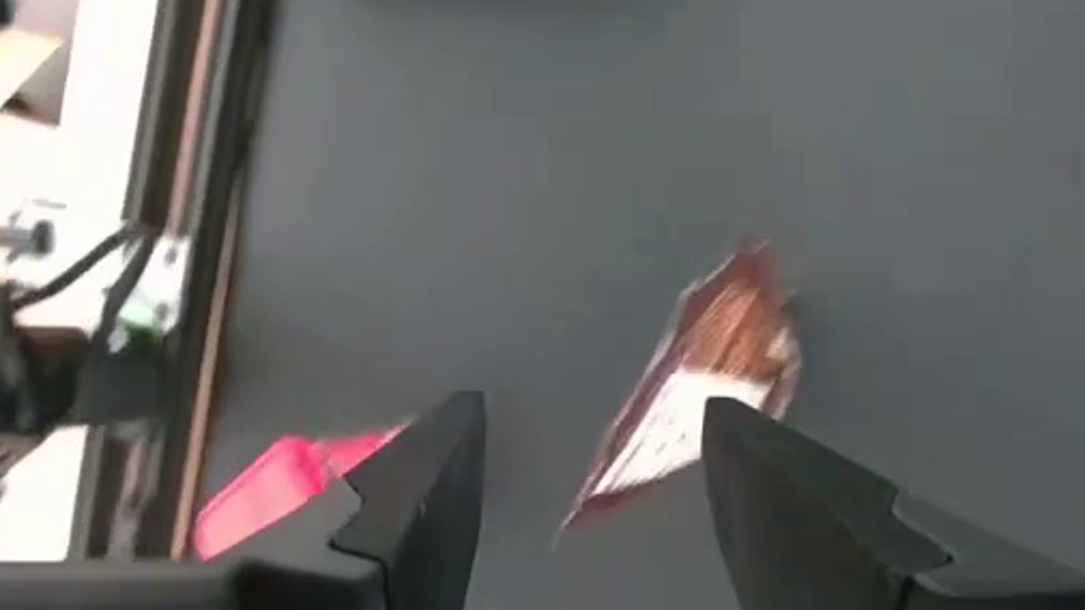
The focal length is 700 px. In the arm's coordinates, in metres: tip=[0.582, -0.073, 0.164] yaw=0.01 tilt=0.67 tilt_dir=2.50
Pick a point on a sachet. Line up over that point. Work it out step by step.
Sachet: at (690, 374)
Going straight down, the gripper lands at: (809, 362)
Gap right in the image: about -0.004 m
Gap up in the image: about 0.003 m
Image right, in the arm's axes = (cos(yaw), sin(yaw)) = (cos(0.01), sin(0.01)) = (1.000, 0.010)
Image up, in the arm's axes = (-sin(yaw), cos(yaw)) = (-0.010, 1.000)
Move = gap right * image right + gap up * image up = -0.004 * (1.000, 0.010) + 0.003 * (-0.010, 1.000) = (-0.004, 0.003) m
Goal = tip + move = (0.582, -0.073) + (-0.004, 0.003) = (0.578, -0.070) m
Length of the move = sqrt((-0.004)^2 + 0.003^2) = 0.005 m
Lined up before moving (within 0.02 m)? 0.005 < 0.02, so yes
